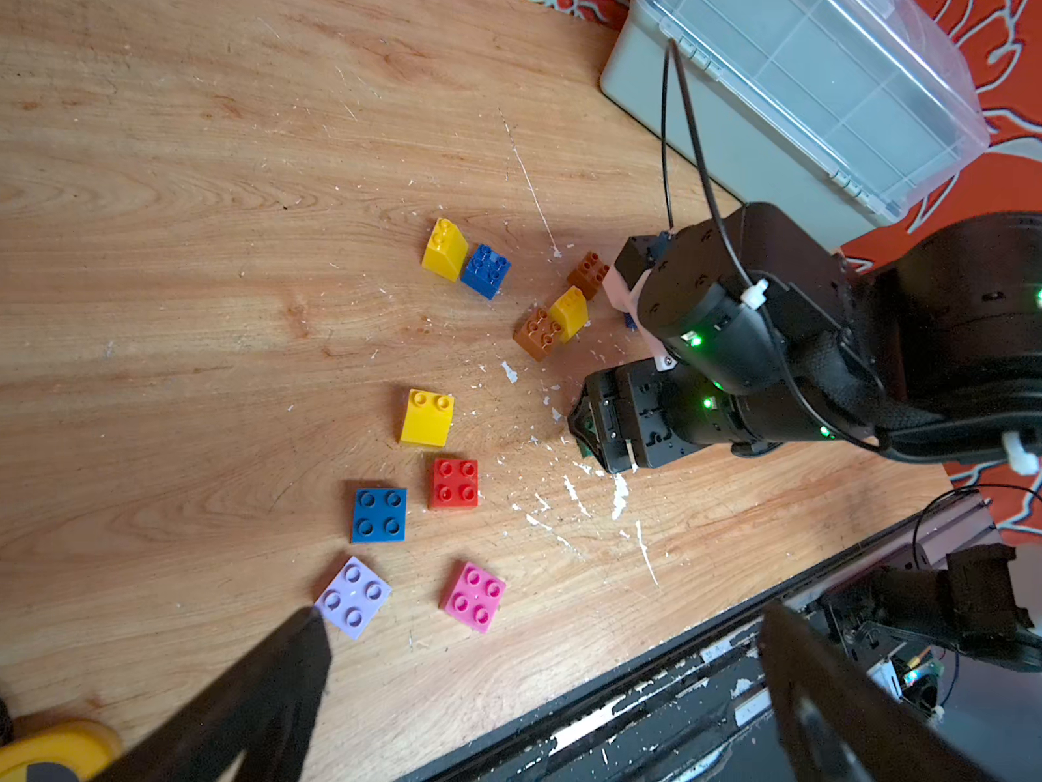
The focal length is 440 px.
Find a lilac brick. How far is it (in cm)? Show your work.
Position in the image: (354, 598)
Endpoints: (331, 581), (374, 615)
Apparent size = √((374 − 331)² + (615 − 581)²) = 55 px
Actual size ≈ 3.2 cm
Depth = focal length × actual size / apparent size = 440 × 3.2 / 55 = 25.6 cm
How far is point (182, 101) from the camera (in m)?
0.337
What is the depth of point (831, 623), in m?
0.429
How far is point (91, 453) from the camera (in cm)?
24.8
